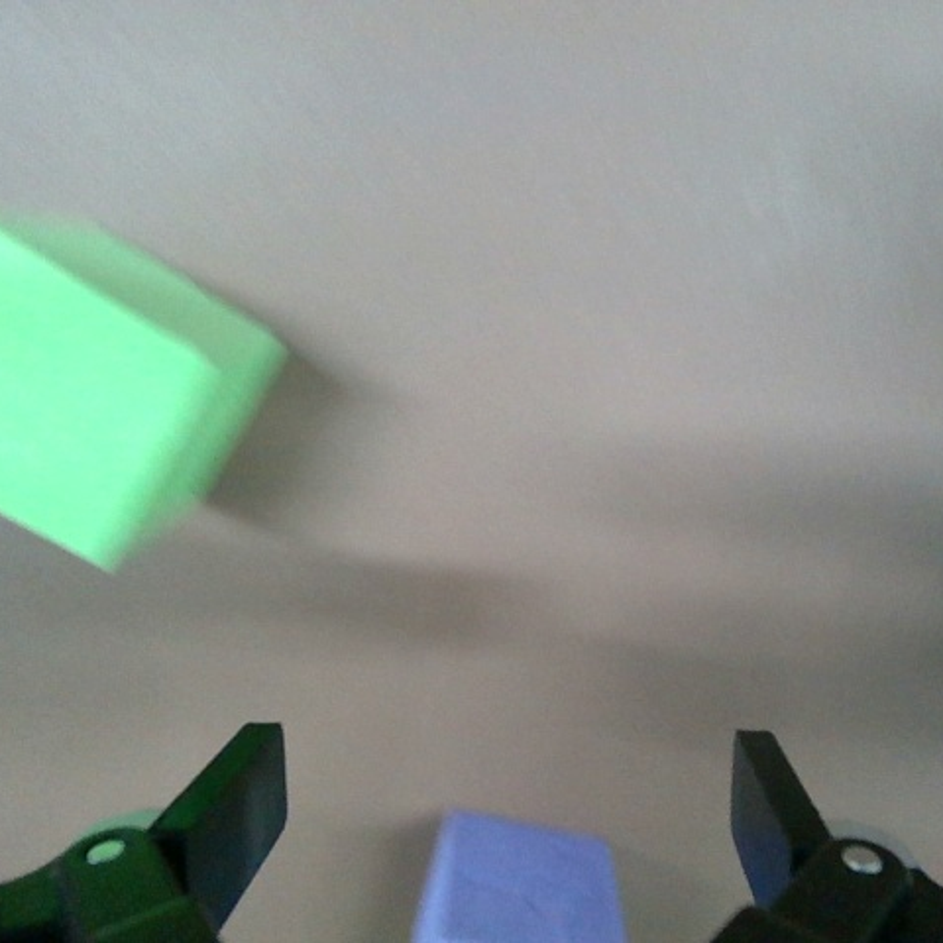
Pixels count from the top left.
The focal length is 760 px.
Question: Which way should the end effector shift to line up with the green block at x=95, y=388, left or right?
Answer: left

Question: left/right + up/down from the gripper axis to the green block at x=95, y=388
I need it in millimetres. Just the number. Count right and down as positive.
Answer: [-95, -82]

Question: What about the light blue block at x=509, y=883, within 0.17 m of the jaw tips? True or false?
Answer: True

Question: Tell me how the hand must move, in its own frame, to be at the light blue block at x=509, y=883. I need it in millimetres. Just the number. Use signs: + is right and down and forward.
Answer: [-6, 78, 79]

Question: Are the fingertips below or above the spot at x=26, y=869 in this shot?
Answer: Above

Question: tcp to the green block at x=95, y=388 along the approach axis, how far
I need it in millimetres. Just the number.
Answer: 15

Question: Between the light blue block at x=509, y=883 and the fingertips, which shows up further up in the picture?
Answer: The fingertips

